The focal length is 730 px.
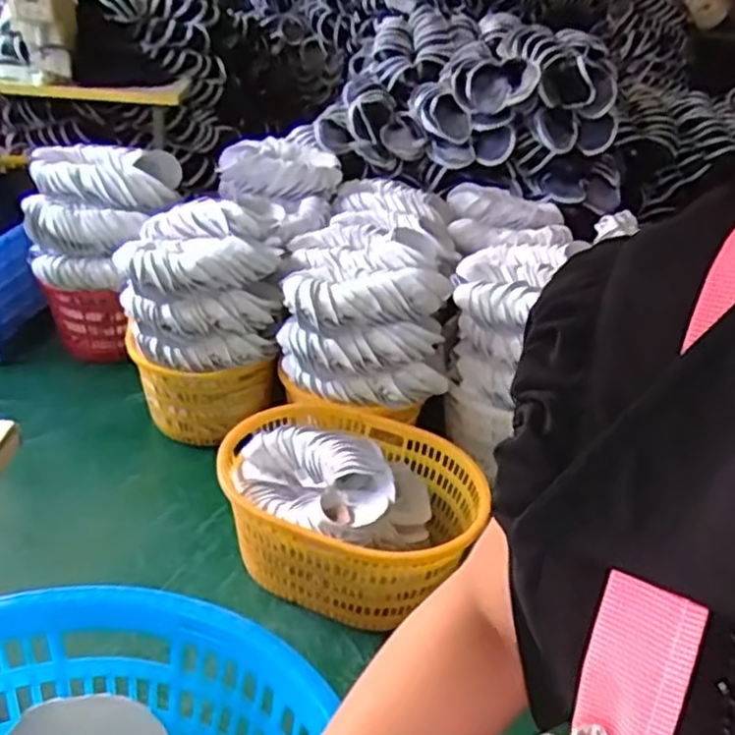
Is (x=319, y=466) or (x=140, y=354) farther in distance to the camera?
(x=140, y=354)

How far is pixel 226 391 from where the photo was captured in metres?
1.849

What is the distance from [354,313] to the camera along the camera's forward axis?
5.461ft

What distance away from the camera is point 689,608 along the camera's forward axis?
18.9 cm

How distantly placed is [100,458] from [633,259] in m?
1.852

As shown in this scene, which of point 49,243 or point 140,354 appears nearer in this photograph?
point 140,354

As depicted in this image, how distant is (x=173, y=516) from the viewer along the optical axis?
1.737 meters

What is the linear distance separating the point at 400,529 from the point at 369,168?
1219 millimetres

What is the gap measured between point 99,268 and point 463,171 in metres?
1.170

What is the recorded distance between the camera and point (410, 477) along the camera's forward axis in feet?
5.478

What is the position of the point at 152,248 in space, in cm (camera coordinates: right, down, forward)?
(-52.1, -29.0, 176.9)

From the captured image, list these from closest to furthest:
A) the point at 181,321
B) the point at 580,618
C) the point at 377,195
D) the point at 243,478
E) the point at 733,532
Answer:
the point at 733,532
the point at 580,618
the point at 243,478
the point at 181,321
the point at 377,195

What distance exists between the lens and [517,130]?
91.15 inches

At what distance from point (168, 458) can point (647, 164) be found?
1900 mm

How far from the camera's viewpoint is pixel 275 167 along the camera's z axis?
2152 millimetres

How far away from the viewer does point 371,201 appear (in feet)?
6.918

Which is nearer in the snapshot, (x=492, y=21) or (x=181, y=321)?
(x=181, y=321)

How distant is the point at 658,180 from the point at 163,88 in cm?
180.0

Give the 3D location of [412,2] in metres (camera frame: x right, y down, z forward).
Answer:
(0.162, -1.326, 2.645)

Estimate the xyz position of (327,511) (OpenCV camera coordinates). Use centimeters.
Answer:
(-8.2, 29.5, 149.2)

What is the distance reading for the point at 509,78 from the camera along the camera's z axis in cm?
228.5

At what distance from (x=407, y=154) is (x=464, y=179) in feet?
0.662

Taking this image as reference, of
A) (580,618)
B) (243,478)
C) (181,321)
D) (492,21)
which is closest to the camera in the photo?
(580,618)
